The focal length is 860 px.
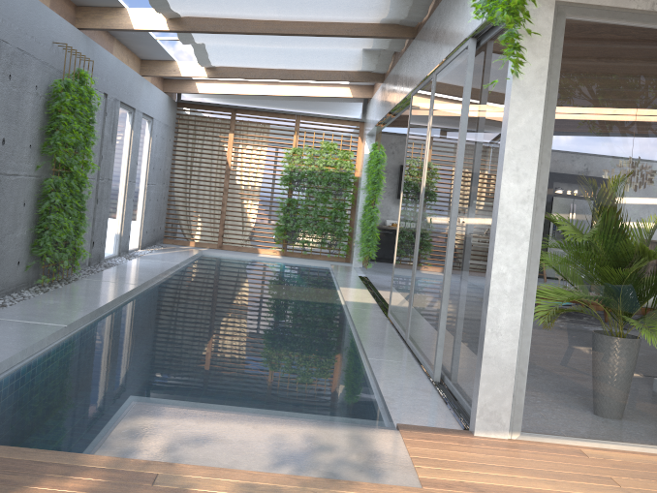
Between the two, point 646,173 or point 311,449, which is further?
point 646,173

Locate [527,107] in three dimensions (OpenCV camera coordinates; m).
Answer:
(1.19, -0.84, 5.14)

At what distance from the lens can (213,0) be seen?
9.32 metres

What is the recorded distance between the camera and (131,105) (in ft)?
45.1

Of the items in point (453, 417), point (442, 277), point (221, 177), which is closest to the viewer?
point (453, 417)

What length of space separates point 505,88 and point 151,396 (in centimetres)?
311

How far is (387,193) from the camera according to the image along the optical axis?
20.4 m

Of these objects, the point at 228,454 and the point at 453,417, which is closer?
the point at 228,454

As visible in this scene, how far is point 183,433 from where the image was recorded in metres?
4.65

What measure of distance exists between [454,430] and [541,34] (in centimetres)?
243

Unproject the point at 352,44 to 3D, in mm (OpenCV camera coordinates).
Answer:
(327, -2785, 11708)

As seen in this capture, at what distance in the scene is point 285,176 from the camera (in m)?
18.4

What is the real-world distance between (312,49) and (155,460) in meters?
9.80

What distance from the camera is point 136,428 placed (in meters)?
4.64

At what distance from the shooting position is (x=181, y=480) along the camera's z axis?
3.90 m

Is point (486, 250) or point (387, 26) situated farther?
point (387, 26)

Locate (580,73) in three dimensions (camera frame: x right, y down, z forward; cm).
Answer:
(153, -105, 519)

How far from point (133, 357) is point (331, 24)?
541cm

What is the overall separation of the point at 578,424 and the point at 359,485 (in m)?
1.84

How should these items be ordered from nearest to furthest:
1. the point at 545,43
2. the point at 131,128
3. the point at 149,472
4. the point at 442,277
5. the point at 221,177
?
the point at 149,472
the point at 545,43
the point at 442,277
the point at 131,128
the point at 221,177

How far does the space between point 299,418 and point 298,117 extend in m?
13.6

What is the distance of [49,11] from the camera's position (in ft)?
29.8

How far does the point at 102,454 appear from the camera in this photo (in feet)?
13.6
